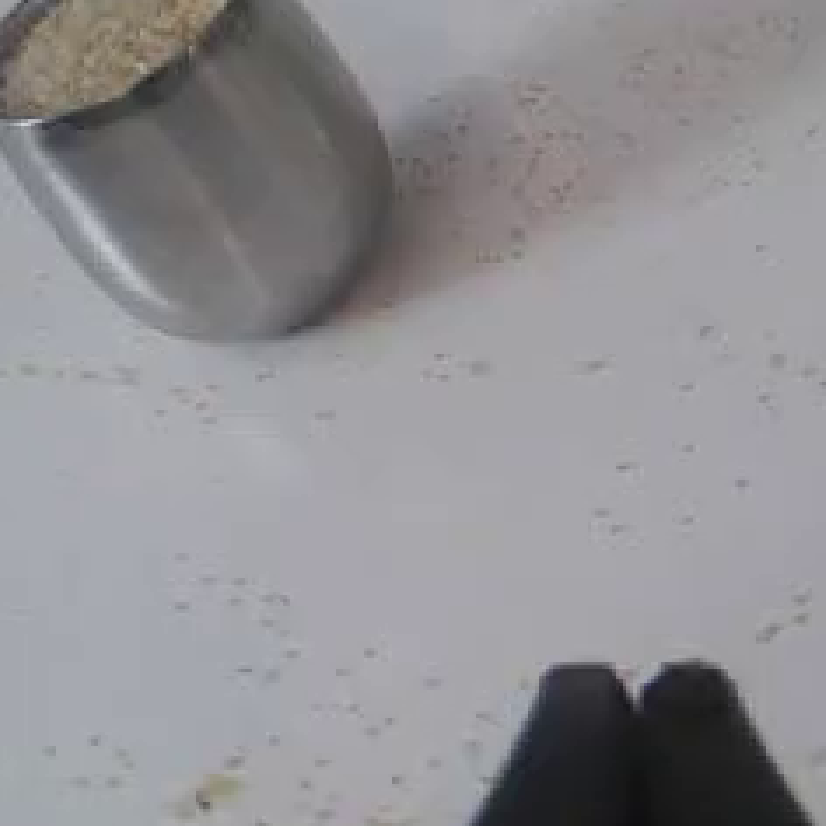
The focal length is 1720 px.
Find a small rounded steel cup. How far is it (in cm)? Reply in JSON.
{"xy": [180, 148], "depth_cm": 34.4}
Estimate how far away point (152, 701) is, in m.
0.332
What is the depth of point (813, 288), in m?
0.340
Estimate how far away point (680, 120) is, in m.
0.393
